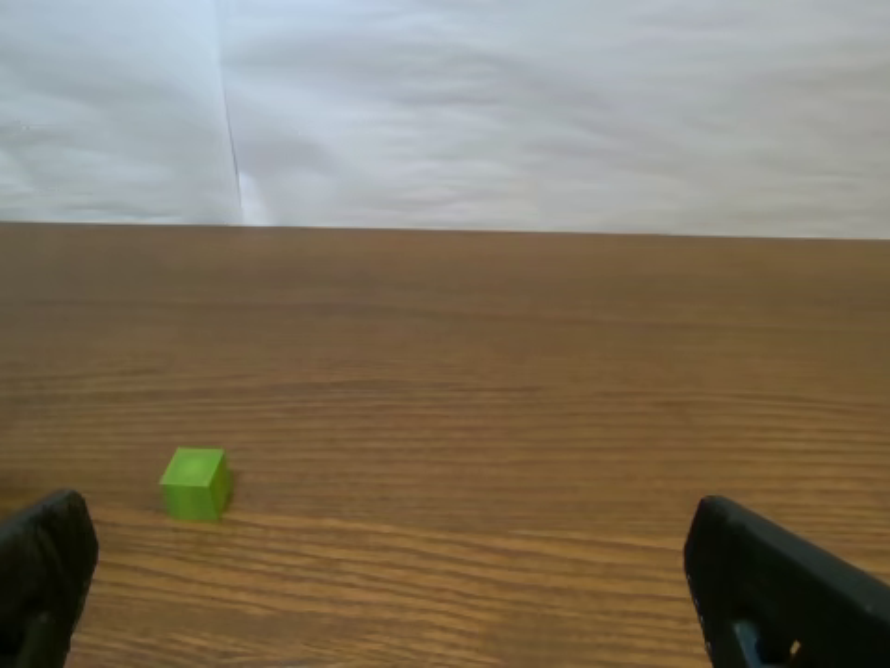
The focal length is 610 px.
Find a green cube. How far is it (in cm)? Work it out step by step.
Position in the image: (197, 481)
Edge pixels: (160, 482), (230, 486)
Size in pixels = sqrt((230 - 160)**2 + (486 - 482)**2) = 70 px
Actual size ~ 3.6 cm
Distance = focal length * actual size / size in pixels = 610 * 3.6 / 70 = 31.4 cm
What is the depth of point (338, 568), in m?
0.292
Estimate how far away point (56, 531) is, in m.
0.087
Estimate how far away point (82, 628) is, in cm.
26.7
